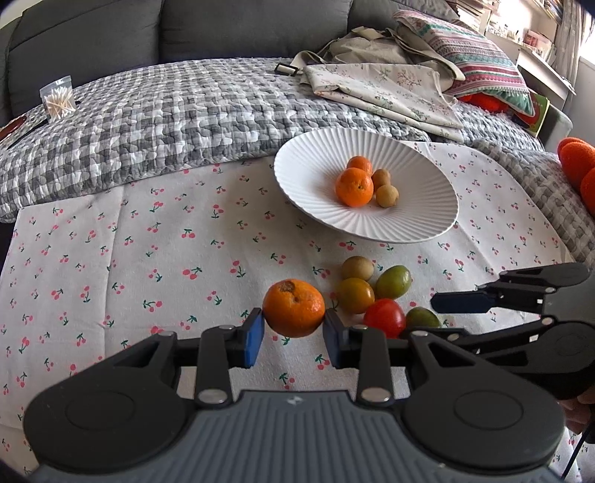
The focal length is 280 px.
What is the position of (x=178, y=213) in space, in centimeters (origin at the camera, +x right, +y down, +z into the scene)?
(-12.7, -4.0, 28.3)

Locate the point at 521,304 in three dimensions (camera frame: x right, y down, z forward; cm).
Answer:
(16.8, 4.0, 15.1)

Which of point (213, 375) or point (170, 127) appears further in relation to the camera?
point (170, 127)

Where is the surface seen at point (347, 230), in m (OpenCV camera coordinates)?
(0.045, -0.017, 0.233)

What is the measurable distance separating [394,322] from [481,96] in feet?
2.466

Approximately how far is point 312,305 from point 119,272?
0.199 metres

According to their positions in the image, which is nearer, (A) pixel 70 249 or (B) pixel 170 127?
(A) pixel 70 249

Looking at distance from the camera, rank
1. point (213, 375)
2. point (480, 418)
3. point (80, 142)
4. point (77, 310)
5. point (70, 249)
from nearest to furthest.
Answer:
point (480, 418) → point (213, 375) → point (77, 310) → point (70, 249) → point (80, 142)

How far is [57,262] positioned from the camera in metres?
0.225

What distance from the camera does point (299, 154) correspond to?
0.324m

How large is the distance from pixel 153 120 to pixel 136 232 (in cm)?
16.9

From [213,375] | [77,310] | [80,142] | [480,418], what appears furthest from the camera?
[80,142]

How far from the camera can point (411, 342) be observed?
89mm

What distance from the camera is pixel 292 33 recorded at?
2.036 feet

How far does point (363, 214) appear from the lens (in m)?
0.299

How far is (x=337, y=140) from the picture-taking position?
35.4 centimetres

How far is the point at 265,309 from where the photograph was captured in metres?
0.148

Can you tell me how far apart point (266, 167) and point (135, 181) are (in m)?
0.175

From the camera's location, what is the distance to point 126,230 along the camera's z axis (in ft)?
0.868

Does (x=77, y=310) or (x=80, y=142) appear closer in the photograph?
(x=77, y=310)

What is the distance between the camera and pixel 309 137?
0.341m

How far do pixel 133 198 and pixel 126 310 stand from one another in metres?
0.155

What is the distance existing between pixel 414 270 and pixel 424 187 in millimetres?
119
